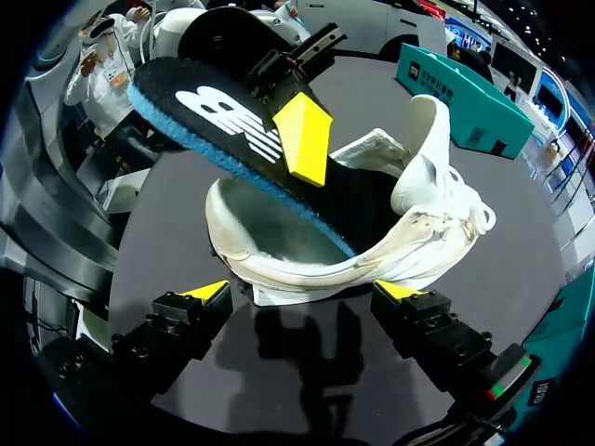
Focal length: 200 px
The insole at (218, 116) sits 5.9 cm from the camera.
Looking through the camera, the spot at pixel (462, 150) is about 29.0 cm away.
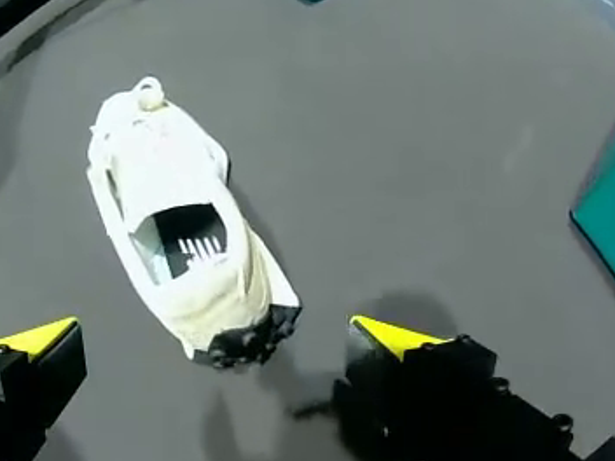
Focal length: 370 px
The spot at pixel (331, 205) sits 31.0 cm from the camera.
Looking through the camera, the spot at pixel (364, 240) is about 29.4 cm away.
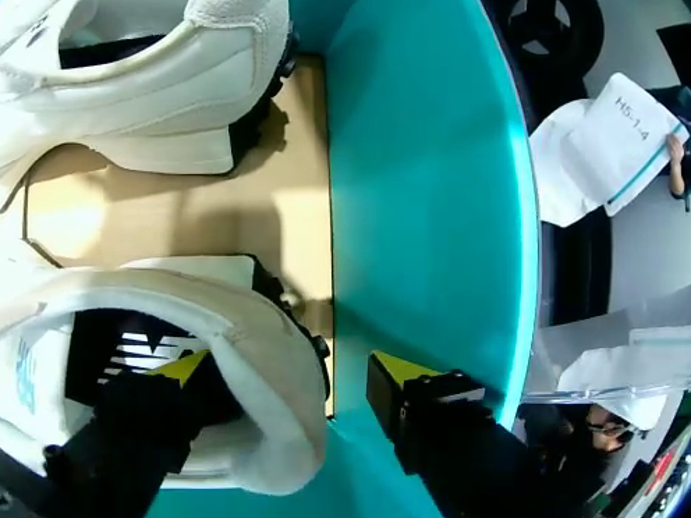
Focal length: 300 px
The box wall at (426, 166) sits 10.1 cm from the camera.
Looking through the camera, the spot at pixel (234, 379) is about 7.1 cm away.
